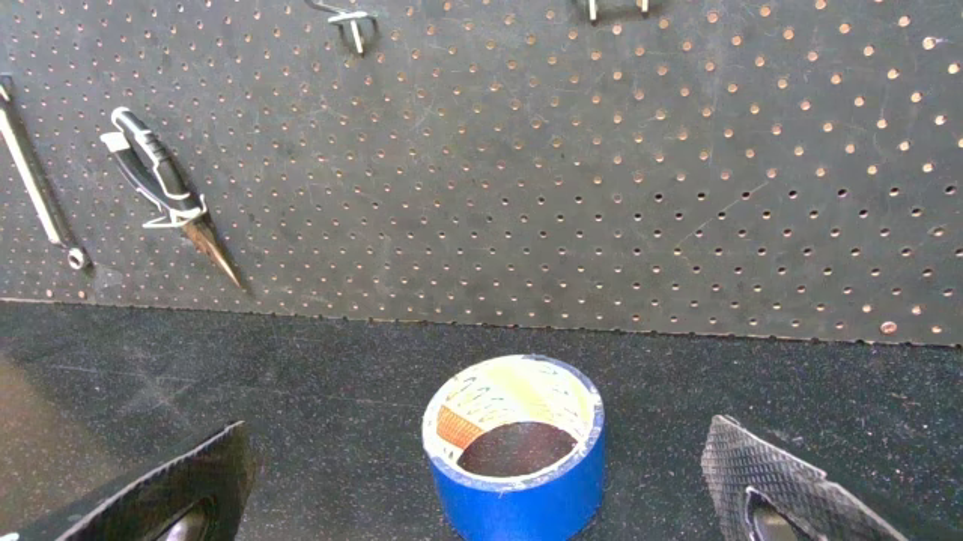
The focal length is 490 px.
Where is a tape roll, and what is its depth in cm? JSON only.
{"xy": [522, 391], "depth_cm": 28.3}
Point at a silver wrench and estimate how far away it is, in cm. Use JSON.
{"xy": [32, 167], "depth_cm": 48.7}
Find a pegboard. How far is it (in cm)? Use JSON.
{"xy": [667, 172], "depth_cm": 30.8}
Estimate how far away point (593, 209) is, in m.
0.335
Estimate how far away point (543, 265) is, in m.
0.367
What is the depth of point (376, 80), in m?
0.342
